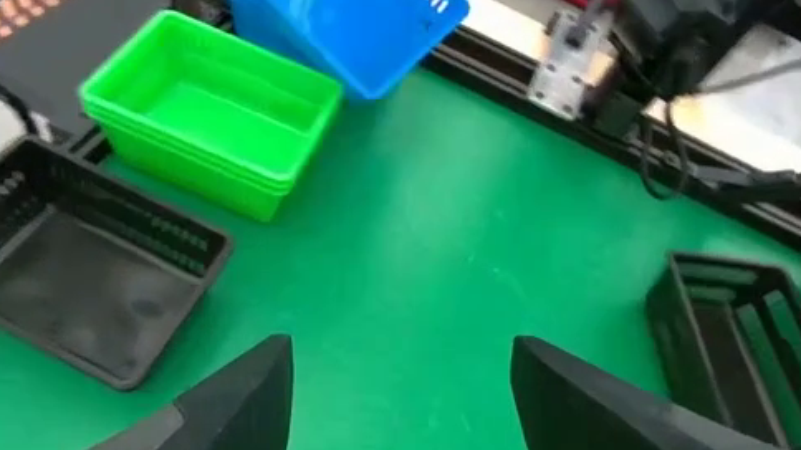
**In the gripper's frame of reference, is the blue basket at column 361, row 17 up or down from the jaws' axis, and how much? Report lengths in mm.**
102 mm up

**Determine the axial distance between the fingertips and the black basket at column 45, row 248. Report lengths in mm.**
245 mm

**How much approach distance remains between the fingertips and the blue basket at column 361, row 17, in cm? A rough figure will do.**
40 cm

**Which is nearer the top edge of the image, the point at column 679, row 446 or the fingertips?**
the fingertips

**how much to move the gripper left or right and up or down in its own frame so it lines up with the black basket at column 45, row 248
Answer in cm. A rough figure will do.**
22 cm to the left, then 5 cm down

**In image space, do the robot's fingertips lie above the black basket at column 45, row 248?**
no

